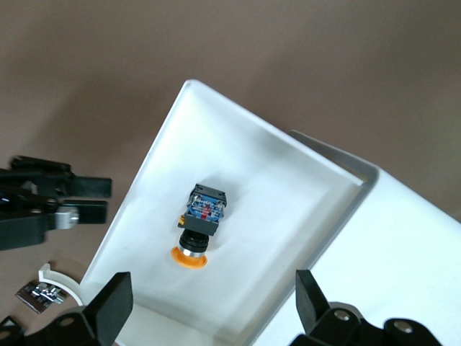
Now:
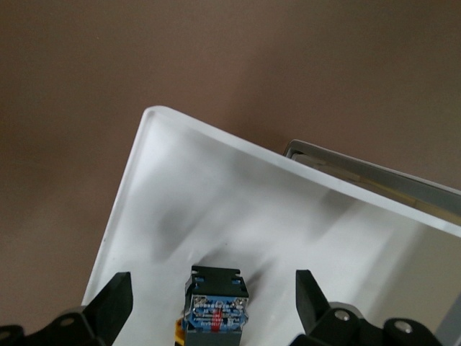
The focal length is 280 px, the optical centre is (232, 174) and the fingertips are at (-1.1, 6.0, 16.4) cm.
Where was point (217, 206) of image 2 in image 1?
[220, 151]
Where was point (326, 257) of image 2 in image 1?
[282, 196]
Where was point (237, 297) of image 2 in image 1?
[219, 200]
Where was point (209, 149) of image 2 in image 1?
[225, 116]
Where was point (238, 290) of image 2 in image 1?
[220, 197]
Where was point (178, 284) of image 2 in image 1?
[186, 193]
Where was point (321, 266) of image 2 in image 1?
[278, 202]
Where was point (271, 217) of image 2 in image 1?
[253, 163]
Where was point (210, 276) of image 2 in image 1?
[205, 189]
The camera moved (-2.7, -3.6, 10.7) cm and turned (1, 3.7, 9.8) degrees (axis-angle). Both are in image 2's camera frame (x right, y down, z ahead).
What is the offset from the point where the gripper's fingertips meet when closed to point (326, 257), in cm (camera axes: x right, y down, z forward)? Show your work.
In image 1: (282, 196)
Lens distortion: small
Corrected for the turn = (282, 196) rotated by (-1, -3.7, -9.8) degrees = (267, 193)
Disparity in y = 193 - 257 = -64 px
Pixels from centre = 193 - 174 = 19 px
Depth = (focal length * move down - pixels from centre * move ahead) / disparity = (280 * (-3.6) - 19 * 10.7) / (-64) = (-1008 - 203.3) / (-64) = -1211.3 / (-64) = 18.9 cm
Right of the camera = (x - centre x) * depth / focal length = (326 - 232) * 18.9 / 280 = 6.3 cm
Down from the camera = (y - centre y) * depth / focal length = (257 - 174) * 18.9 / 280 = 5.6 cm
Offset = (right, down, depth) - fingertips = (6.3, 5.6, 18.9) - (-1.1, 6.0, 16.4) = (7.4, -0.4, 2.5) cm
Would the fingertips close on that exact spot? no
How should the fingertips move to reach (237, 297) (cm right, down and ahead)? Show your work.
In image 1: (219, 200)
Lens distortion: small
Corrected for the turn = (219, 200) rotated by (-1, -3.7, -9.8) degrees = (206, 208)
Disparity in y = 208 - 297 = -89 px
Pixels from centre = 208 - 174 = 34 px
Depth = (focal length * move down - pixels from centre * move ahead) / disparity = (280 * (-3.6) - 34 * 10.7) / (-89) = (-1008 - 363.8) / (-89) = -1371.8 / (-89) = 15.4 cm
Right of the camera = (x - centre x) * depth / focal length = (237 - 232) * 15.4 / 280 = 0.3 cm
Down from the camera = (y - centre y) * depth / focal length = (297 - 174) * 15.4 / 280 = 6.8 cm
Offset = (right, down, depth) - fingertips = (0.3, 6.8, 15.4) - (-1.1, 6.0, 16.4) = (1.4, 0.8, -1.0) cm
Would the fingertips close on that exact spot? yes
